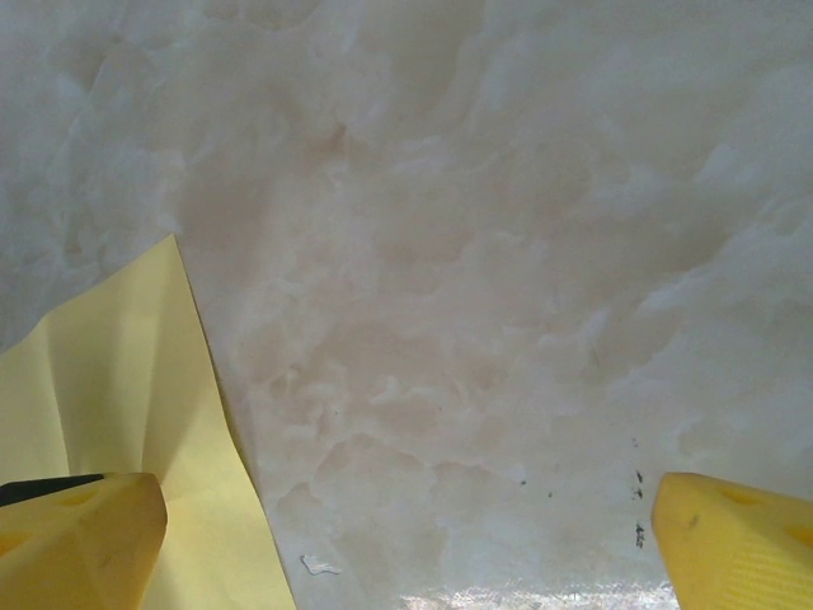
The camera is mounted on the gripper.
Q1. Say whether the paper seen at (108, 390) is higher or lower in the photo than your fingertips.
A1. higher

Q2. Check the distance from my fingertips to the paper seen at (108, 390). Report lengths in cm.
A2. 19.9cm

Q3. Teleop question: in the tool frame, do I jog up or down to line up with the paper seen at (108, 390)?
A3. down

